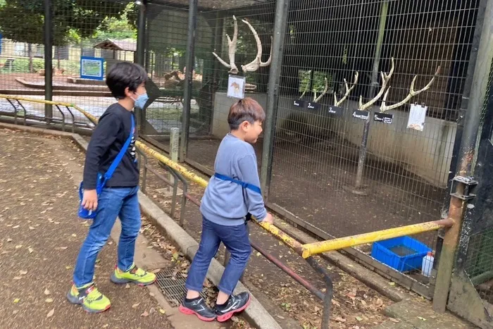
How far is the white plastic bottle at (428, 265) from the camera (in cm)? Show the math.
Endpoints: (430, 251), (426, 277)
Real span ≈ 24.7 cm
Apparent span = √((430 - 426)² + (277 - 251)²) = 26 px
Focal length ≈ 420 px
Depth = focal length × real span / apparent span = 420 × 24.7 / 26 = 399.0 cm
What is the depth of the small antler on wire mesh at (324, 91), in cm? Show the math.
Endpoints: (328, 82), (312, 101)
Real span ≈ 35.8 cm
Apparent span = √((328 - 312)² + (101 - 82)²) = 25 px
Depth = focal length × real span / apparent span = 420 × 35.8 / 25 = 601.4 cm
